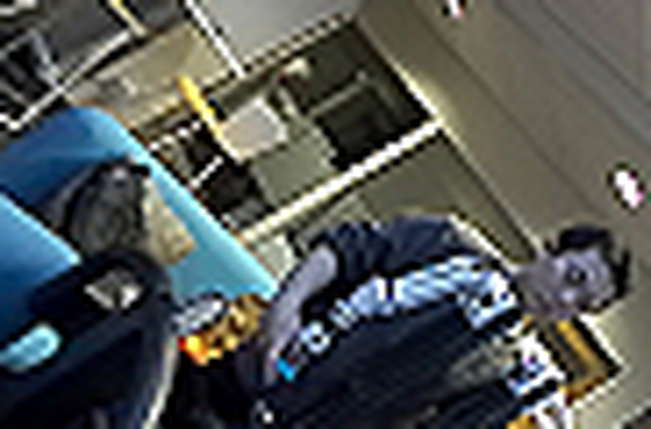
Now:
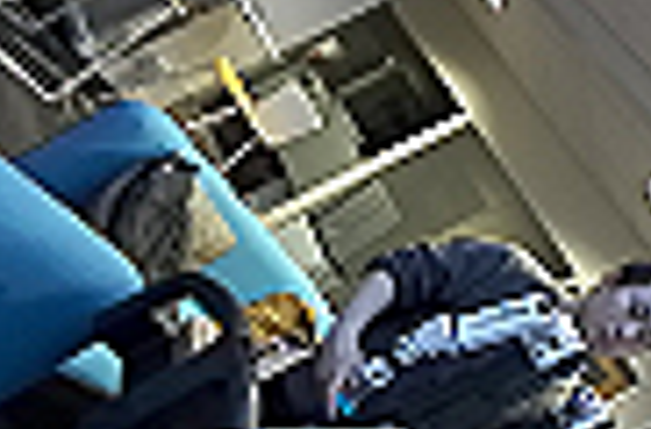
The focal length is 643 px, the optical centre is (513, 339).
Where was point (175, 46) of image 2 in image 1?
[138, 68]
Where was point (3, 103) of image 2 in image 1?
out of view
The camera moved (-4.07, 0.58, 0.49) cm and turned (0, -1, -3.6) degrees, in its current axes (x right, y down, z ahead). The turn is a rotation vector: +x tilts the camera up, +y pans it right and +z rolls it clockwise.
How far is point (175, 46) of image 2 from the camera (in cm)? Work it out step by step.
In image 1: (138, 68)
Lens distortion: small
With the camera's turn undone = (138, 68) rotated by (0, 1, 3.6) degrees = (170, 48)
Parallax in x = 170 - 175 = -5 px, too small to triangulate
Estimated depth ≈ 316.4 cm
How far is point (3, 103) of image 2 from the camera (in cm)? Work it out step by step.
In image 1: out of view, so can't triangulate
Estimated depth ≈ 240.5 cm
